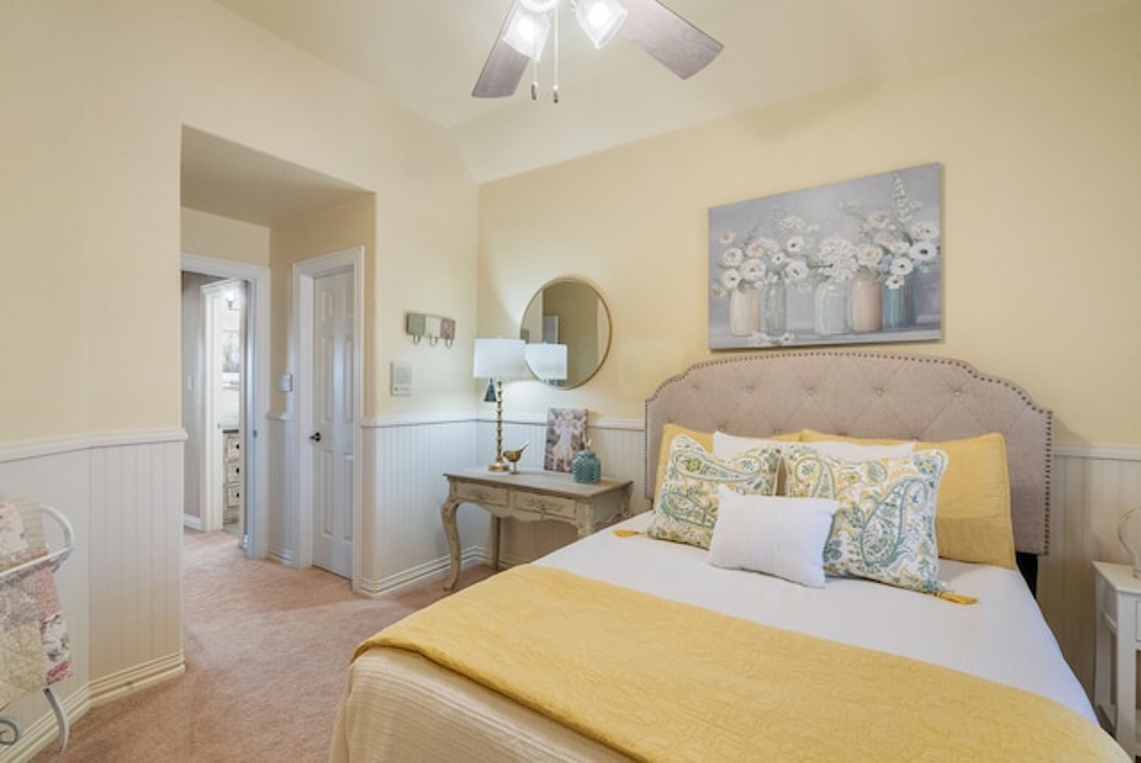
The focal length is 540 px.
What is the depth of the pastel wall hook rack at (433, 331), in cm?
338.5
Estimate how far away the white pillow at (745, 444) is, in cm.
224.2
